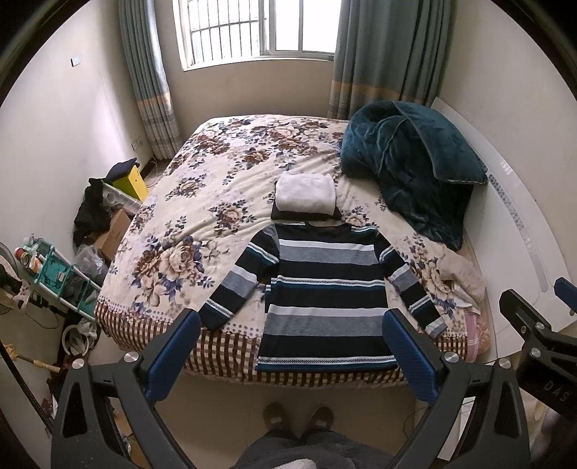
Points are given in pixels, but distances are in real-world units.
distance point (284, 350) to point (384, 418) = 3 ft
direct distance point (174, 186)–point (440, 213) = 5 ft
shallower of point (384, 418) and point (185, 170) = Point (384, 418)
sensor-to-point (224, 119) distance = 6 ft
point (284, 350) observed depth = 2 ft
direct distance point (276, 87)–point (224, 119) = 2 ft
